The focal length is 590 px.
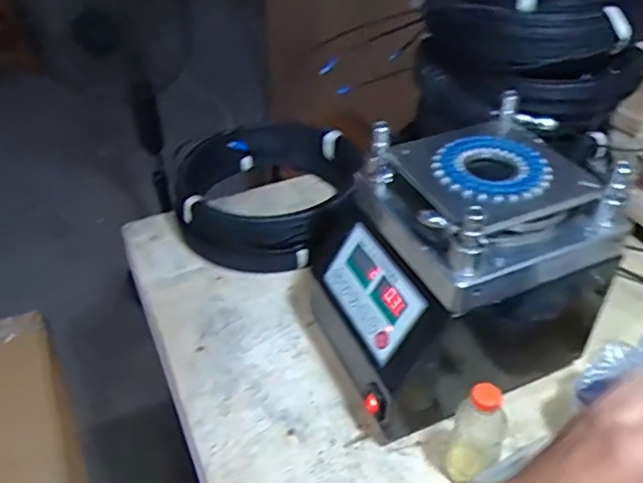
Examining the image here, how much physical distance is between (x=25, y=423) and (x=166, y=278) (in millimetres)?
856

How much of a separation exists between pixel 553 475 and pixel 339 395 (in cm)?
41.3

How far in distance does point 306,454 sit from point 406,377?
164 mm

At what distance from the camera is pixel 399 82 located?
1.458 m

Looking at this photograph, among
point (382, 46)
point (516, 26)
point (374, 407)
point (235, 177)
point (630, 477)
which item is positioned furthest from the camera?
point (382, 46)

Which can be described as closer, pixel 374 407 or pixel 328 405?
pixel 374 407

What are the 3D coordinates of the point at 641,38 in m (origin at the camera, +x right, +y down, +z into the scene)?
(0.468, -0.296, 0.863)

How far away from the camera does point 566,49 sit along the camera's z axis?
81.2cm

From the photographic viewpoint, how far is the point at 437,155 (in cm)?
65.4

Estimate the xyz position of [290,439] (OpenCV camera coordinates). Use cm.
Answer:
(-3.6, 23.2, 69.1)

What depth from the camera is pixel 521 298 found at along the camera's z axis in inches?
28.29

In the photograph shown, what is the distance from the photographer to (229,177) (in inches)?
43.30

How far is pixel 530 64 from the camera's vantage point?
82.7cm

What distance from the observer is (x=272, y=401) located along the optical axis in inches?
28.90

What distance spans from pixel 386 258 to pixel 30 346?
1.111m

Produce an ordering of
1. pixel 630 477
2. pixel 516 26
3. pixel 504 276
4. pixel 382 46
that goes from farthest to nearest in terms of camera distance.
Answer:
pixel 382 46
pixel 516 26
pixel 504 276
pixel 630 477

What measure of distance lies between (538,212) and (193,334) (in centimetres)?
48.1

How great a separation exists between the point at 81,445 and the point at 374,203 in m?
1.309

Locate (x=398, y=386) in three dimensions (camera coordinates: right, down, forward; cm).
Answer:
(8.1, 15.2, 62.0)

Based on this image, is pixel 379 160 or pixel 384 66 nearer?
pixel 379 160

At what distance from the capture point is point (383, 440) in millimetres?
687

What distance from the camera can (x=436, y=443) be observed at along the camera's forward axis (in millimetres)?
677

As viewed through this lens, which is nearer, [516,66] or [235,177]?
[516,66]
